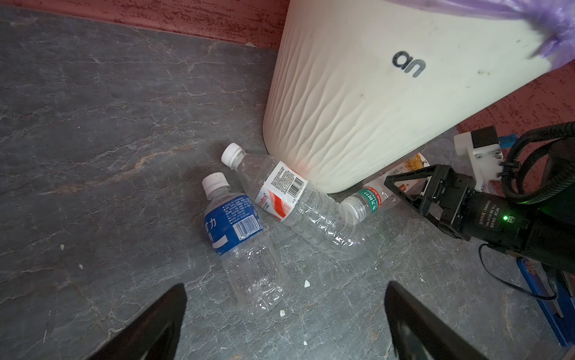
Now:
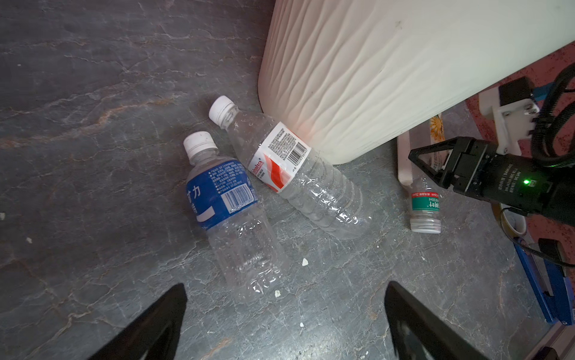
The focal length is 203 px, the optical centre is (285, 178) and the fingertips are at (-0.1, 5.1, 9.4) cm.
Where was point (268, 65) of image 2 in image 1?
[270, 115]
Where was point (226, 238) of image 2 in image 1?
[237, 262]
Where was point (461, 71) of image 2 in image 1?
[416, 124]
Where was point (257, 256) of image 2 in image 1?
[263, 278]
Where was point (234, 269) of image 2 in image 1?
[243, 290]
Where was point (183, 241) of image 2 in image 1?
[200, 266]
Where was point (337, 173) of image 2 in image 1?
[331, 201]
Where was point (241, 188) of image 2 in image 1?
[249, 219]
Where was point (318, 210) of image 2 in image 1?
[317, 235]
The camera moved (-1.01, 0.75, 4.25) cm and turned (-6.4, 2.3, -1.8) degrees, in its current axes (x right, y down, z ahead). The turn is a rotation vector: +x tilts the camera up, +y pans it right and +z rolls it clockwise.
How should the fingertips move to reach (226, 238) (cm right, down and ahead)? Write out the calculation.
Same point in image 1: (237, 262)
Lens distortion: small
Corrected for the turn = (237, 262) rotated by (6.4, -2.3, 1.8) degrees = (228, 236)
Disparity in x = 228 - 226 = 2 px, too small to triangulate
Estimated depth ≈ 18.2 cm
Right of the camera ≈ -5.3 cm
Down from the camera ≈ 5.1 cm
From the fingertips = (right, down, depth) - fingertips = (-5.3, 5.1, 18.2) - (-0.1, 5.1, 9.4) = (-5.2, 0.0, 8.8) cm
Between the fingers? no
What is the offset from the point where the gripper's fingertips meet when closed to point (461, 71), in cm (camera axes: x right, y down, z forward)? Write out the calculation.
Same point in image 1: (416, 124)
Lens distortion: small
Corrected for the turn = (416, 124) rotated by (6.4, -2.3, 1.8) degrees = (411, 105)
Disparity in x = 411 - 461 = -50 px
Pixels from centre = 411 - 285 = 126 px
Depth = (focal length · move right - pixels from centre · move ahead) / disparity = (203 · (-1.01) - 126 · 4.25) / (-50) = (-205.03 - 535.5) / (-50) = -740.53 / (-50) = 14.8 cm
Right of the camera ≈ 12.9 cm
Down from the camera ≈ -7.3 cm
From the fingertips = (right, down, depth) - fingertips = (12.9, -7.3, 14.8) - (-0.1, 5.1, 9.4) = (13.0, -12.4, 5.4) cm
Between the fingers? no
